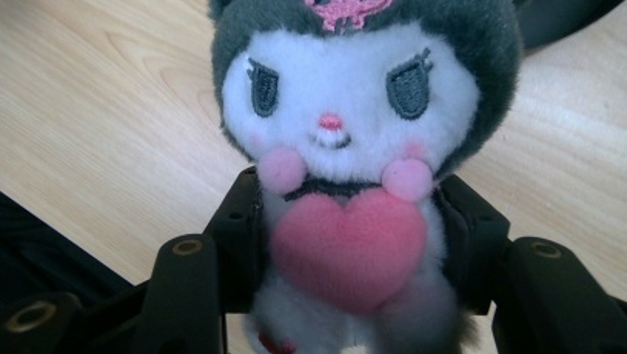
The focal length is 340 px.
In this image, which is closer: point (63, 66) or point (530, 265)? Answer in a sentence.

The nearer one is point (530, 265).

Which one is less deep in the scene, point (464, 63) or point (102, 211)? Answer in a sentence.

Point (464, 63) is nearer the lens.

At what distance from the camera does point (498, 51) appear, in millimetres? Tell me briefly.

Looks like 61 mm.

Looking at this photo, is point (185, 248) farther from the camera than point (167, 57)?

No

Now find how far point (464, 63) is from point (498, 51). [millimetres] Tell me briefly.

Around 7 mm.

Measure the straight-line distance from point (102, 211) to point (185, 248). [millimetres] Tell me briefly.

Looks like 202 mm.

